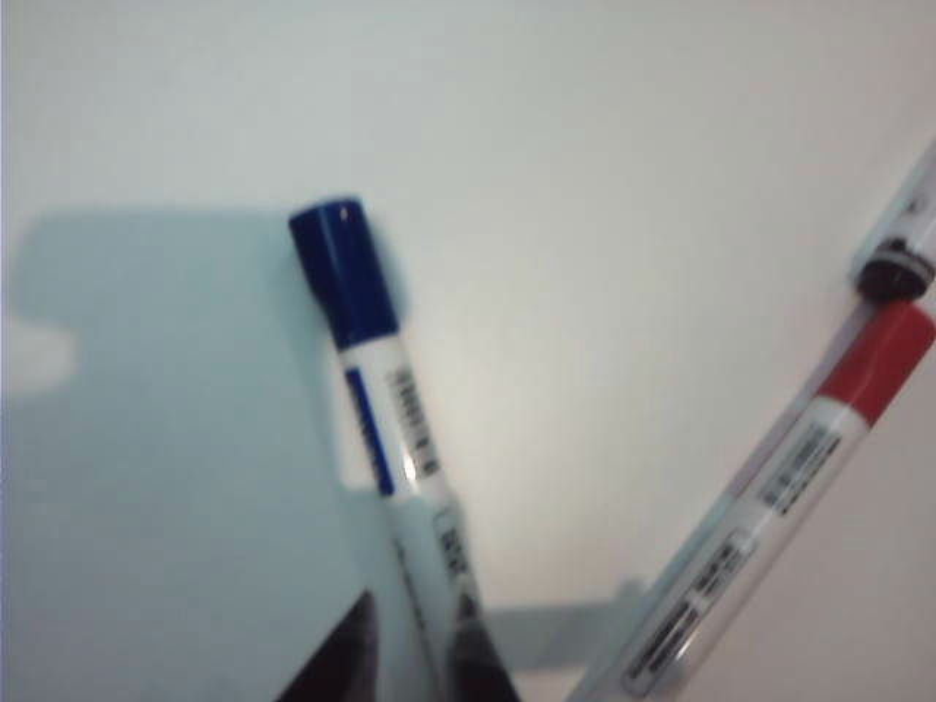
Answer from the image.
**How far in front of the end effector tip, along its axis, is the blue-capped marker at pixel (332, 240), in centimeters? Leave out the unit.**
7.2

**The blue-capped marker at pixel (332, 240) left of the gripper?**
yes

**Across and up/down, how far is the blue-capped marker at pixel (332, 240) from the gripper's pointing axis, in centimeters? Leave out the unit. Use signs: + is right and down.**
-2.3, -3.1

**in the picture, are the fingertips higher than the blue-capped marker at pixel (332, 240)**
no

